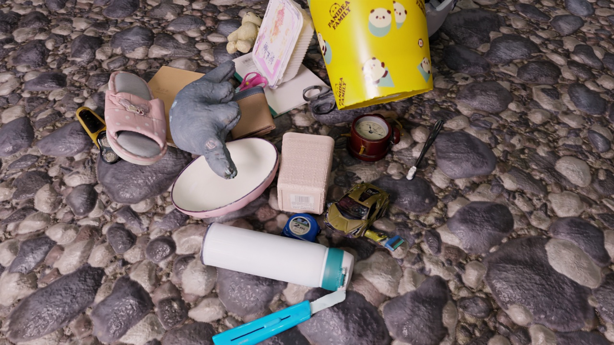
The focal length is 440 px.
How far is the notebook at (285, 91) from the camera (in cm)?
96.9
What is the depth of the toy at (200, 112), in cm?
80.7
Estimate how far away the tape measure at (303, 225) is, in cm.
71.7
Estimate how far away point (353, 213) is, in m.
0.69
